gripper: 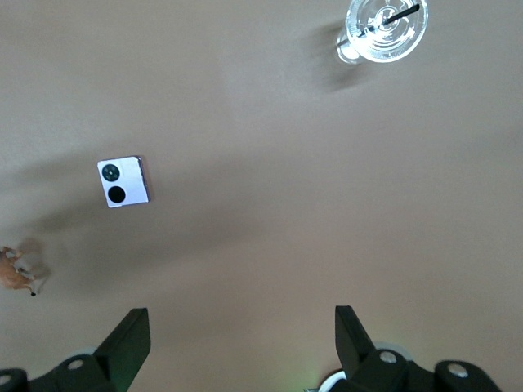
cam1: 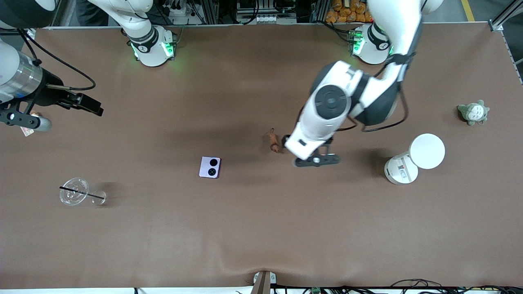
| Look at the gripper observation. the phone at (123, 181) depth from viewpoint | 0.553 m |
